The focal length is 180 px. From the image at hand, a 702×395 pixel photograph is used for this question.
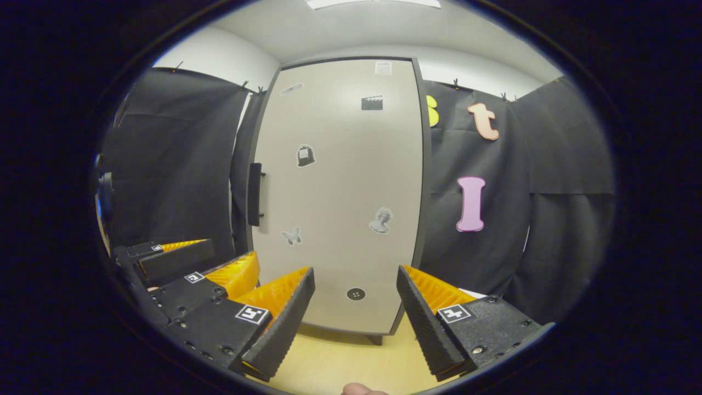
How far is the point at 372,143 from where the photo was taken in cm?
30.2

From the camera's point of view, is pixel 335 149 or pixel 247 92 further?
pixel 247 92

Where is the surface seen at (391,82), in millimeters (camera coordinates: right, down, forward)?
(84, -292, 290)

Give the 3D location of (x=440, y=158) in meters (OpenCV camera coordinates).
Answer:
(0.395, -0.222, 0.702)

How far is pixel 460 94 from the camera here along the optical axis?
64.4cm

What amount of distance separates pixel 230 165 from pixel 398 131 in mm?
980

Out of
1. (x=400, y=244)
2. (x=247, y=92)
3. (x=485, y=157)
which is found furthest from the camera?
(x=247, y=92)

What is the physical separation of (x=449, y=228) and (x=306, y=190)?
639 mm

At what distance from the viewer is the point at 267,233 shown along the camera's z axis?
34.9cm

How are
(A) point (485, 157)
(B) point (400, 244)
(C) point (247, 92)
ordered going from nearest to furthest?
(B) point (400, 244)
(A) point (485, 157)
(C) point (247, 92)

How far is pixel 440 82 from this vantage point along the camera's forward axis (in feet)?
2.206

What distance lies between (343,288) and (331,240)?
122 millimetres

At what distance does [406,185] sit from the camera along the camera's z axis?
11.59 inches

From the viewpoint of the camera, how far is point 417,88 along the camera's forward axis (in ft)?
0.923

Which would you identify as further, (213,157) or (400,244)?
(213,157)

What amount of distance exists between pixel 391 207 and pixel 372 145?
0.427 feet

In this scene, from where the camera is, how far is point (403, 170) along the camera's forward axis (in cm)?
29.4

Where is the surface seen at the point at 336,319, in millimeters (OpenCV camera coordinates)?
(-37, 318, 335)

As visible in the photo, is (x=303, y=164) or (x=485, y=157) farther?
(x=485, y=157)

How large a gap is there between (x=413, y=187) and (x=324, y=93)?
11.54 inches

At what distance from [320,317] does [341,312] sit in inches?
2.57

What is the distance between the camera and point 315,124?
320mm

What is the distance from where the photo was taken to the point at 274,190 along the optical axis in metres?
0.341
